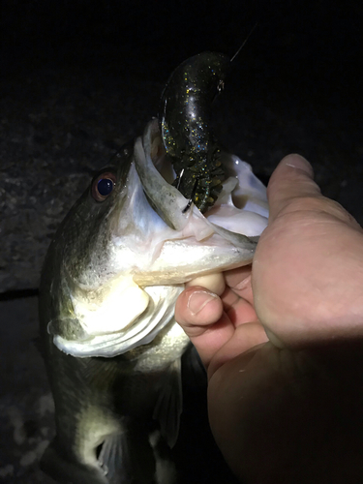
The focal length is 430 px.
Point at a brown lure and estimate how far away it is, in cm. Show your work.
Pixel: (195, 126)
Endpoints: (195, 56), (200, 211)
Apparent size = √((200 - 195)² + (211 - 56)²) = 155 px
Real size ≈ 7.0 cm
Distance from the camera = focal length × real size / apparent size = 430 × 7.0 / 155 = 19.4 cm
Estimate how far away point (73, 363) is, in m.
0.28
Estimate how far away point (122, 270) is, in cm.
21.1
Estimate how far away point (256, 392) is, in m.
0.20
